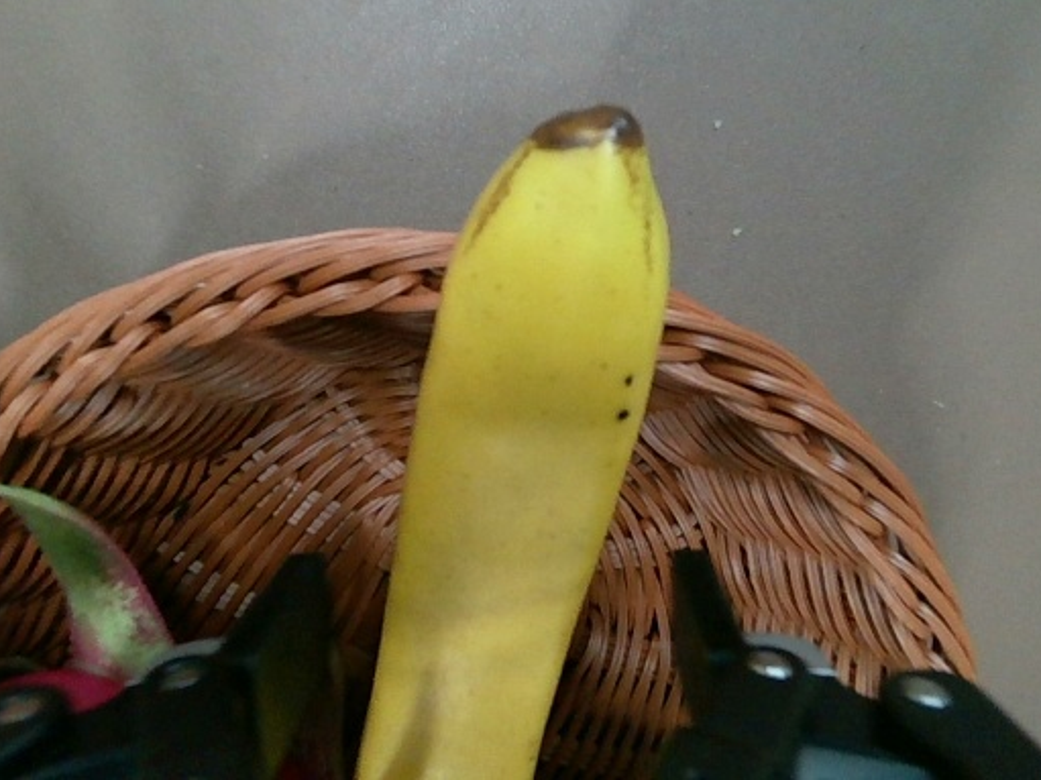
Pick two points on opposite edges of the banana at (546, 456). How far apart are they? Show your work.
Actual size ≈ 3.2 cm
Edges: (414, 427), (621, 473)
Size in pixels = √((621 - 414)² + (473 - 427)²) = 212 px
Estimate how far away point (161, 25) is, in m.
0.19
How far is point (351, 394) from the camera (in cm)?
19.4
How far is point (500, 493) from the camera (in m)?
0.12
